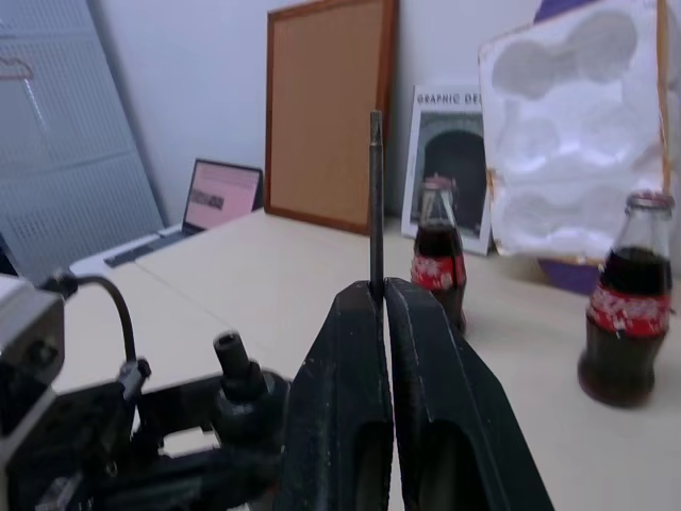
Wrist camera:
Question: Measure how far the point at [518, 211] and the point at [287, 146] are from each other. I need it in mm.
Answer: 486 mm.

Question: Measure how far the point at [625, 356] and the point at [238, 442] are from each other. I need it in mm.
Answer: 331 mm.

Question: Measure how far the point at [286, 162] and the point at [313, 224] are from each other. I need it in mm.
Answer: 139 mm.

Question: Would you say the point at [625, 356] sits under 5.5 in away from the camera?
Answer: Nope.

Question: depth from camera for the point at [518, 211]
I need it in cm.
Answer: 51.1 cm.

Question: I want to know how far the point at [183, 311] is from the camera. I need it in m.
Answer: 0.577 m.

